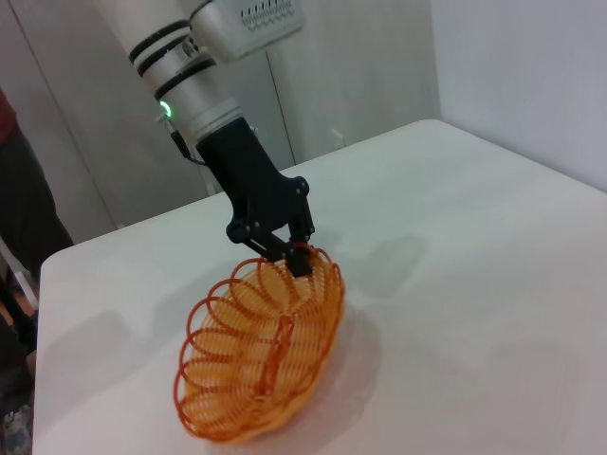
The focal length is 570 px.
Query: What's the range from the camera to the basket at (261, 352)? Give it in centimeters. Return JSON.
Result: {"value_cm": 46.9}
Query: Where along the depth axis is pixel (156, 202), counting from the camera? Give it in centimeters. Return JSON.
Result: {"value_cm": 200.1}
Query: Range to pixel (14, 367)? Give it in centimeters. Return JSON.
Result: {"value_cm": 160.1}
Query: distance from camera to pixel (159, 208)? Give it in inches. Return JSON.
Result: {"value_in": 79.3}
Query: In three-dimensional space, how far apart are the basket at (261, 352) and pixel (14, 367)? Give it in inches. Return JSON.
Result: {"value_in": 55.1}
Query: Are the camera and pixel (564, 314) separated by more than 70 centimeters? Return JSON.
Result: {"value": false}
